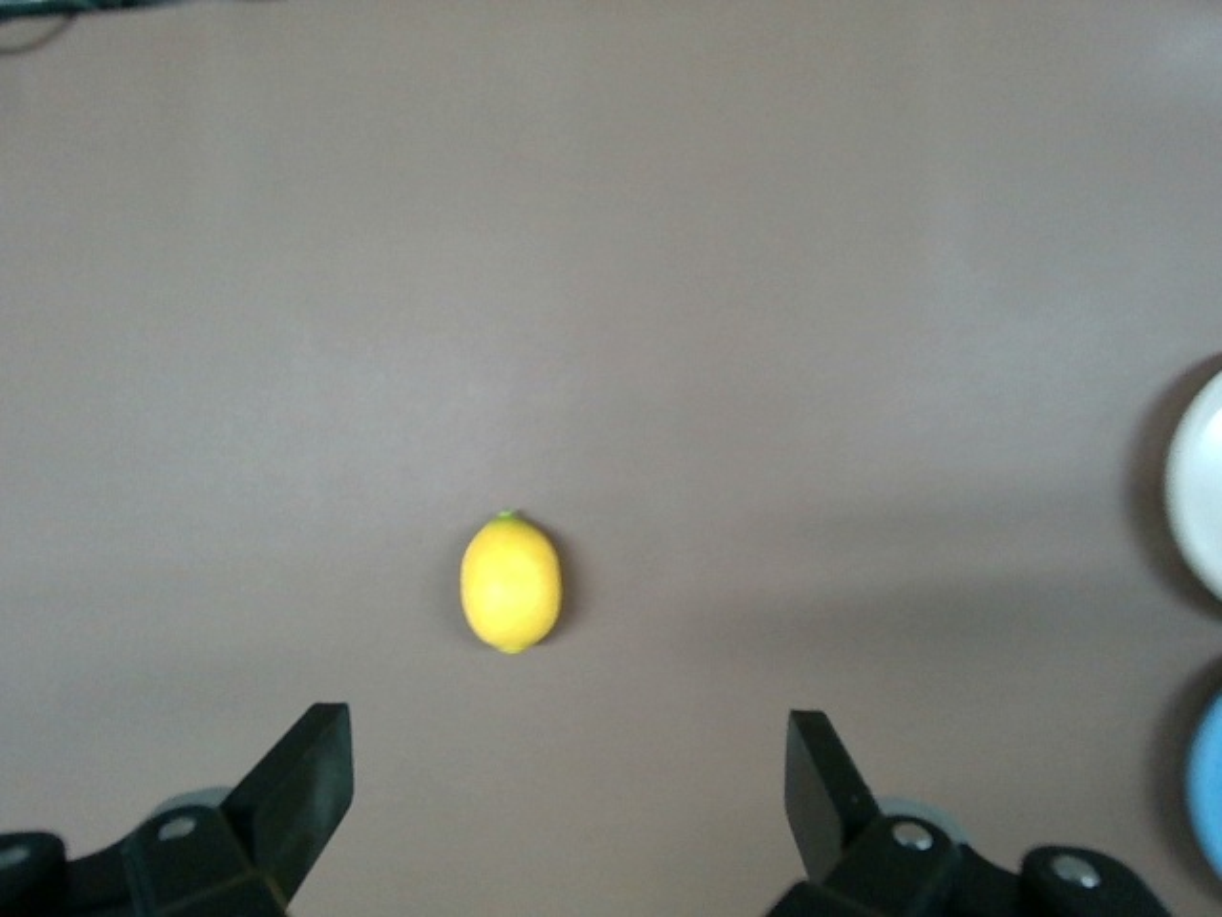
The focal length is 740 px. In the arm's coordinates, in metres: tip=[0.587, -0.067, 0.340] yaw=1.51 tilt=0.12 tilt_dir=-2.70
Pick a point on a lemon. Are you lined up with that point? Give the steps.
Lemon: pixel (510, 583)
Going straight down, the gripper lands at: (633, 565)
Gap right in the image ≈ -0.076 m
Gap up in the image ≈ -0.005 m
Image right, in the arm's axes = (cos(yaw), sin(yaw)) = (cos(1.51), sin(1.51)) = (0.061, 0.998)
Image up, in the arm's axes = (-sin(yaw), cos(yaw)) = (-0.998, 0.061)
Move = gap right * image right + gap up * image up = -0.076 * (0.061, 0.998) + (-0.005) * (-0.998, 0.061) = (0.000, -0.076) m
Goal = tip + move = (0.587, -0.067) + (0.000, -0.076) = (0.587, -0.143) m
Distance to move = sqrt(0.000^2 + (-0.076)^2) = 0.076 m
Lined up (within 0.02 m)? 0.076 >= 0.02, so no
